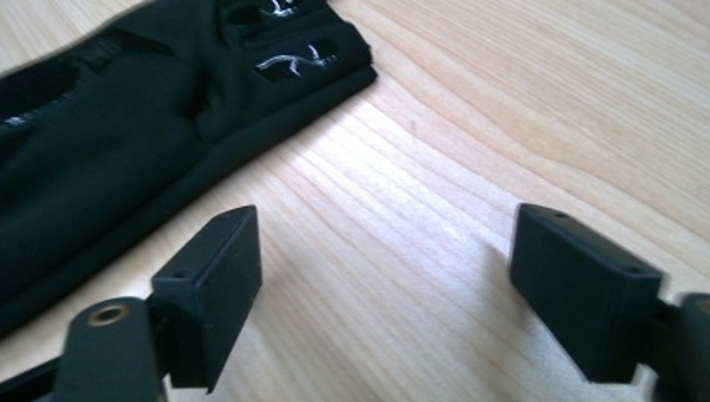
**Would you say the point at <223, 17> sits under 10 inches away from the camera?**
yes

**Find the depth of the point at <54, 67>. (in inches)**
approx. 5.3 inches

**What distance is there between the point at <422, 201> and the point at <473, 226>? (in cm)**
approx. 1.7 centimetres

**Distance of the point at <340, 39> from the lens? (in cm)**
approx. 13.9 centimetres

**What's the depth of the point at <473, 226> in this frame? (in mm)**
approx. 114 millimetres

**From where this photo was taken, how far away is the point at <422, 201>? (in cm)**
approx. 11.8 centimetres

